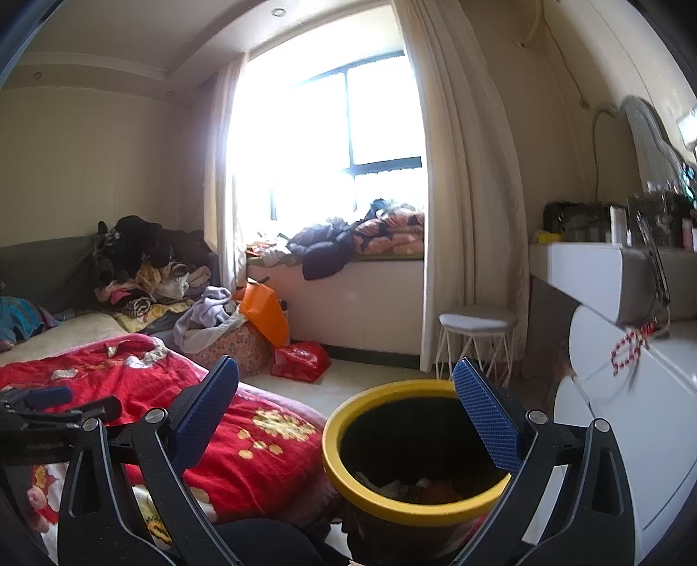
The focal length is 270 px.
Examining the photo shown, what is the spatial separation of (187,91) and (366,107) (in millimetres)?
2057

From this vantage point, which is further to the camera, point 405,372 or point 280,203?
point 280,203

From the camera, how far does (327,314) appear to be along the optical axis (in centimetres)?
171.8

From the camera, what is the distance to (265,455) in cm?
27.8

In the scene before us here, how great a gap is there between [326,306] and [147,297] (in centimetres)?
126.6

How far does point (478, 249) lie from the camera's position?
3.854 feet

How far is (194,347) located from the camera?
1368mm

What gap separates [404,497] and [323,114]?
9.243 feet

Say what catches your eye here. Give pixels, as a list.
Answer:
- white dresser (632, 391)

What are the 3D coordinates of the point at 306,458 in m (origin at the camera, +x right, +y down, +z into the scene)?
(-0.054, 0.225, 0.294)

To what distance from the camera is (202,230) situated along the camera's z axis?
2.075 m

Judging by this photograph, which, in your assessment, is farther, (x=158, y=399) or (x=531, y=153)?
(x=531, y=153)

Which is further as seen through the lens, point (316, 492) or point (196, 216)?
point (196, 216)

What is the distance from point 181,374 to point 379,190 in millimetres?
2080

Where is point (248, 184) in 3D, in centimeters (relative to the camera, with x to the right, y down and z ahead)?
(-81.8, -84.6, 200.7)

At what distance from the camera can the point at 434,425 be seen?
38.6 cm

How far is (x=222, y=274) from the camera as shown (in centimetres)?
186.2

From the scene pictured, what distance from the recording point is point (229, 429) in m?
0.315
